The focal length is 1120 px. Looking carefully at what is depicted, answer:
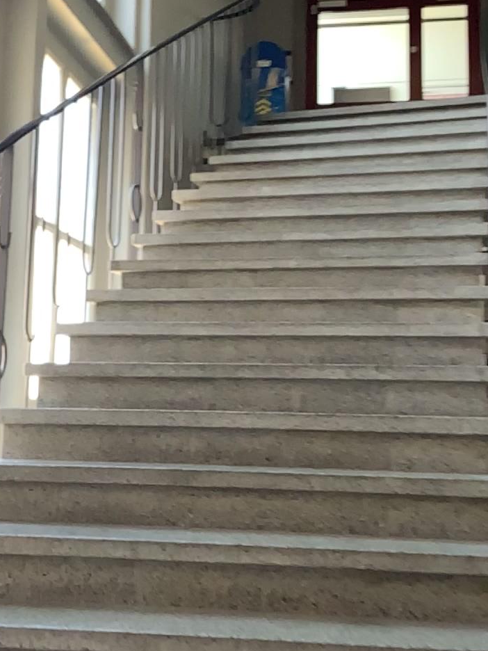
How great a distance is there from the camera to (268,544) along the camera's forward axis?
284 cm

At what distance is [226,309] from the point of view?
439cm

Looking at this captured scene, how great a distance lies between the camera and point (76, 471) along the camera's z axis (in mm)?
3361

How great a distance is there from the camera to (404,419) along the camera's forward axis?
3578 millimetres

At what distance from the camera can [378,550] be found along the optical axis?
2.79 meters

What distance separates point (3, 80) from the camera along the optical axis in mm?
4597

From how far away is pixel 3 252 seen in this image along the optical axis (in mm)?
3510

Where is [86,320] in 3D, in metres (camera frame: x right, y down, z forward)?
(-0.63, -0.02, 4.44)

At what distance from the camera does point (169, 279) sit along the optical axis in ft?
15.4

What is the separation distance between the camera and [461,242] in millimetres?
4754
